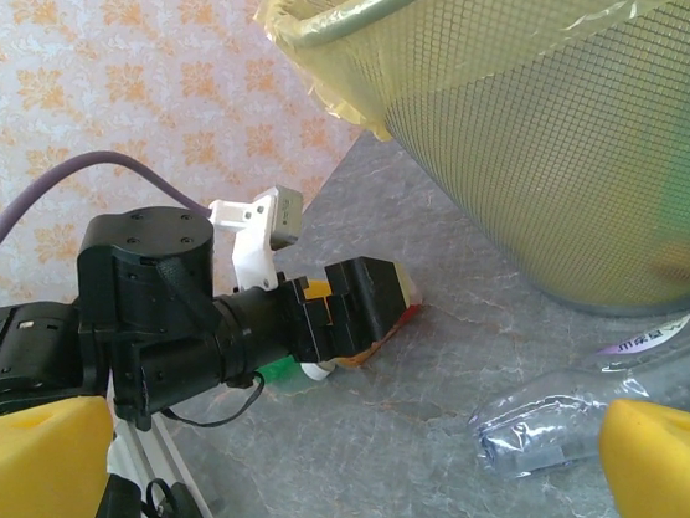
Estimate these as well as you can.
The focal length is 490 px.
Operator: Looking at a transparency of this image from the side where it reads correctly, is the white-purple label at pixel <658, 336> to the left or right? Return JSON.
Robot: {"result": "right"}
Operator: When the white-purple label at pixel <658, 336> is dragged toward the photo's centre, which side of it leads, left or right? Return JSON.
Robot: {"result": "left"}
